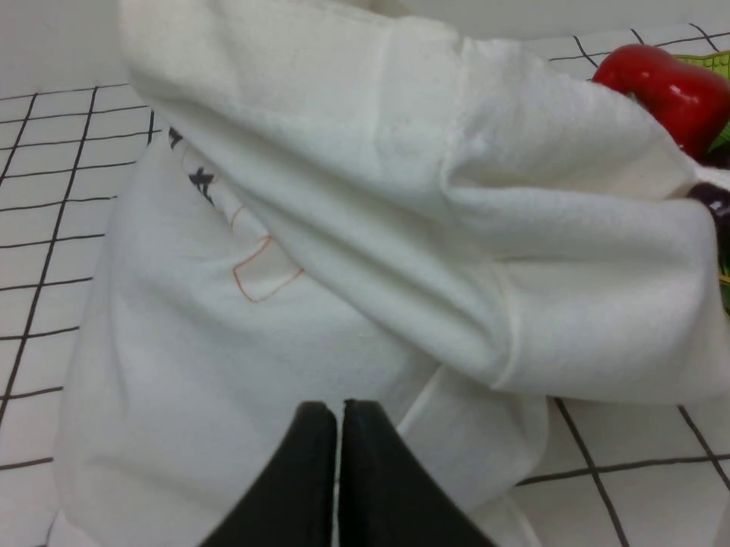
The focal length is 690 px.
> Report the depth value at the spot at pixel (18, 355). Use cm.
32.0 cm
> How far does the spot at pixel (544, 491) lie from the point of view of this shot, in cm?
26.2 cm
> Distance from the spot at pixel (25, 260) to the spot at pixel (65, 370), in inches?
3.7 in
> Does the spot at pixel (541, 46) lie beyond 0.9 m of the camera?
Nope
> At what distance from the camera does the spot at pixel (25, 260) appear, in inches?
14.6 in
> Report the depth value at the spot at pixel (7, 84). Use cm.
51.2 cm
